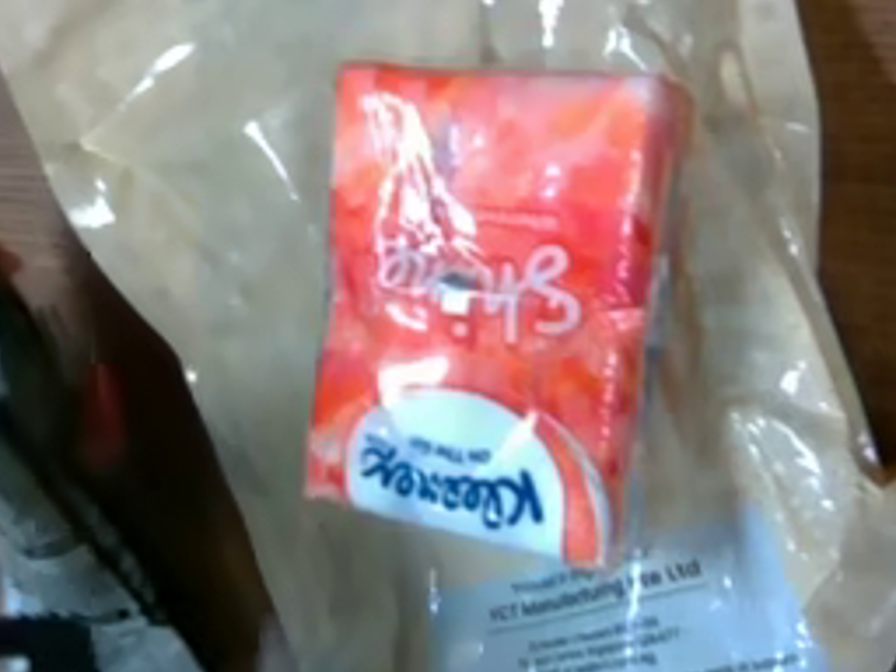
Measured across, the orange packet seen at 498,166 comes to 53 mm.
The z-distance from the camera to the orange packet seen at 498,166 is 179 mm.
